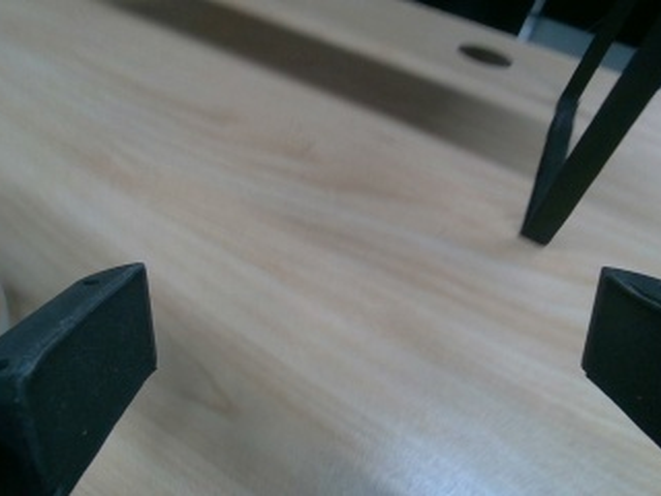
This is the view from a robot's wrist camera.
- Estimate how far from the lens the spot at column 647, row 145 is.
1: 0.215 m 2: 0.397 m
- 2
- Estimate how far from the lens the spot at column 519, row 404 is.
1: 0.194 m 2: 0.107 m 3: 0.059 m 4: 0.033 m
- 1
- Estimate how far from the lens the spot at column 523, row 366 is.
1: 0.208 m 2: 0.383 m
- 1
